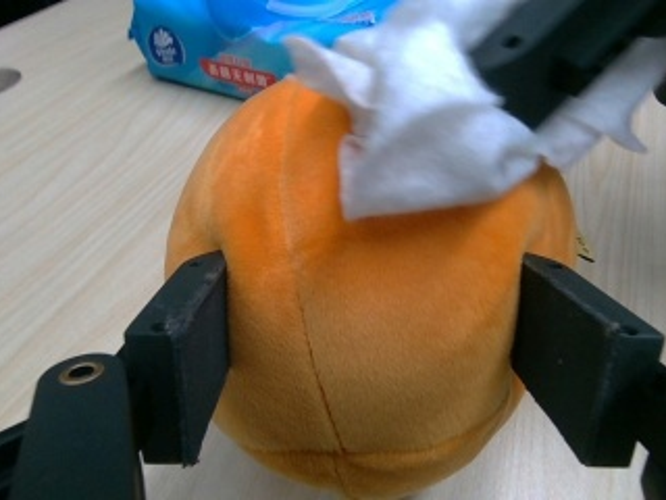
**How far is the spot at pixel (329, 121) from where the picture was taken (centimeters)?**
It's about 8.4cm away.

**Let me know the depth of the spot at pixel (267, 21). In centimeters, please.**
It's 28.2cm away.

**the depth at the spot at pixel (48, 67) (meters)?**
0.372m.

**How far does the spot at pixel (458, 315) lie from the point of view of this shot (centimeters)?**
It's 8.1cm away.

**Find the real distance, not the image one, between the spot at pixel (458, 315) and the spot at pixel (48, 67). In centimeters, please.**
Roughly 42.4cm.

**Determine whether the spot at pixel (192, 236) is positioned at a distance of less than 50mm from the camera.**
no

